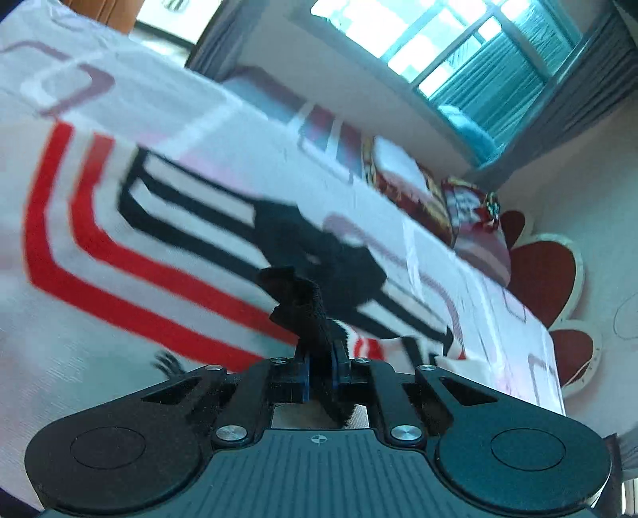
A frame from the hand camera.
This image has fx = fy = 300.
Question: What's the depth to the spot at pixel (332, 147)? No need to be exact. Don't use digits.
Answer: fifty-two inches

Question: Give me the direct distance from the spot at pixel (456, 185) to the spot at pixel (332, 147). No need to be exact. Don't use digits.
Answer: thirty-three inches

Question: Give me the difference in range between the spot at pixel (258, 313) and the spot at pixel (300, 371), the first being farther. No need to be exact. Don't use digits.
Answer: four inches

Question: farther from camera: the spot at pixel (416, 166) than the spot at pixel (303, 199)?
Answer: yes

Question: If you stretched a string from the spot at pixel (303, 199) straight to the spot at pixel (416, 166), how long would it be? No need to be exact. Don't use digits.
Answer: fifty-three inches

